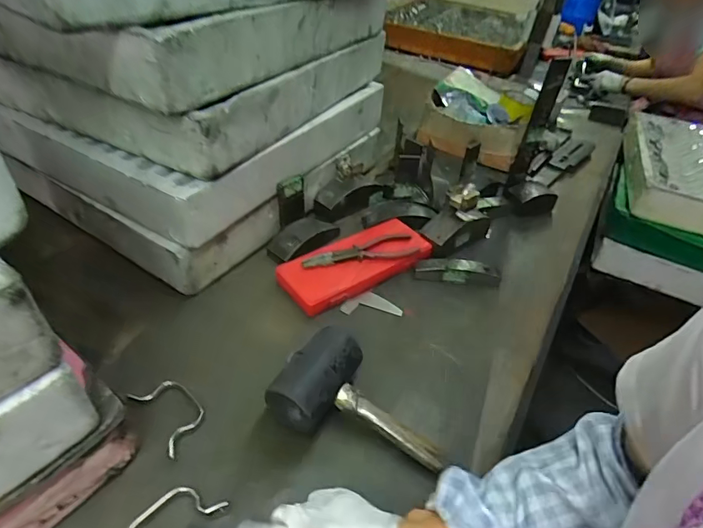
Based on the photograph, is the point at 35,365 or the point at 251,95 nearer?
the point at 35,365

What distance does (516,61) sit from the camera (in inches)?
65.75

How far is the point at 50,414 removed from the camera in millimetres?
336

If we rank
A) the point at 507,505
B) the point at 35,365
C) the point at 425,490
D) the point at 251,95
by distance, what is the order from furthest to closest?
the point at 251,95 → the point at 425,490 → the point at 507,505 → the point at 35,365

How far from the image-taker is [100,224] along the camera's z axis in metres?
0.67

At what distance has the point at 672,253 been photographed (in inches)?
42.39

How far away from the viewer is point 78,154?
0.59 metres

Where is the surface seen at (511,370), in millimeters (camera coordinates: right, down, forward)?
(222, 148, 601)

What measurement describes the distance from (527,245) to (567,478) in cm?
52.2

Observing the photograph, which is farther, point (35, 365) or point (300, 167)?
point (300, 167)

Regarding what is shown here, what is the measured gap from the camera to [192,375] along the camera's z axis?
0.55 meters

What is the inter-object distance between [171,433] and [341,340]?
21.3 centimetres

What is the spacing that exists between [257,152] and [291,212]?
0.14 meters

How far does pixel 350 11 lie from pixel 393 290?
446 mm

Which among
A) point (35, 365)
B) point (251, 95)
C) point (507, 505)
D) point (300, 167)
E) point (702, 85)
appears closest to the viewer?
point (35, 365)

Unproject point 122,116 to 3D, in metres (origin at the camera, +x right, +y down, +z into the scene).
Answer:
(-0.293, -0.188, 0.554)

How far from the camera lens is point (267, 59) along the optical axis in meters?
0.58

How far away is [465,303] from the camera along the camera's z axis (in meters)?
0.69

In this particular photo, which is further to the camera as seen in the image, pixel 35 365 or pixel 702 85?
pixel 702 85

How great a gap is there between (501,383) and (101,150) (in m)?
0.63

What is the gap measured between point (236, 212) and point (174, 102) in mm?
182

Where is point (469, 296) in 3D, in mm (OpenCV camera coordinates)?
(191, 53, 701)

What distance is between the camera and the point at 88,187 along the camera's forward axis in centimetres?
63.6
